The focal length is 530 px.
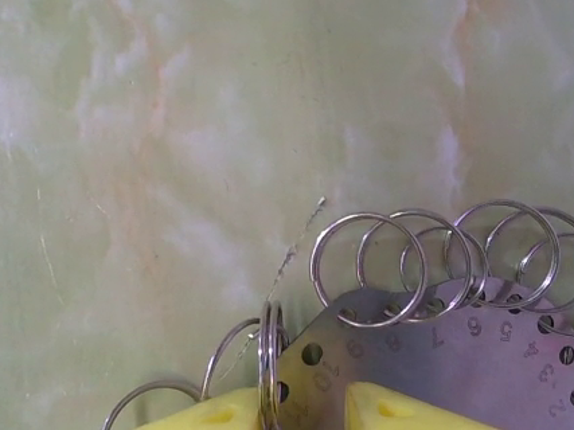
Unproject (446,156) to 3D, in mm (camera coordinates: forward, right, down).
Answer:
(113, 35, -13)

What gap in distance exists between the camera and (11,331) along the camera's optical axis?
0.312ft

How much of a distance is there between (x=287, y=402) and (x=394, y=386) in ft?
0.076

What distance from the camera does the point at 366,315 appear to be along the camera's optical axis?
10.5 centimetres

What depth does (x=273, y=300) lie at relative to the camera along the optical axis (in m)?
0.105

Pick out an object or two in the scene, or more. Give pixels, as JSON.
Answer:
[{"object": "numbered keyring disc", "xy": [468, 352]}]

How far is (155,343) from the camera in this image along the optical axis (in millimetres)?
100

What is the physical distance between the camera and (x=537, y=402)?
0.382 ft

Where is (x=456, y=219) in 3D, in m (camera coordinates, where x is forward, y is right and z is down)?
(0.114, 0.037, 0.001)

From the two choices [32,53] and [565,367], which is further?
[565,367]

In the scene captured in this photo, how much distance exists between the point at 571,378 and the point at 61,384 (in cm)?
10.8

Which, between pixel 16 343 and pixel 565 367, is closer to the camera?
pixel 16 343

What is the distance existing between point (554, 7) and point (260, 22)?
70 millimetres

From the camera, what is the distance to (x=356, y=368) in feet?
0.337

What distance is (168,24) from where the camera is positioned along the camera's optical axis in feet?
0.333

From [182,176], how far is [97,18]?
0.034m

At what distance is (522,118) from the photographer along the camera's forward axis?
11.8 centimetres
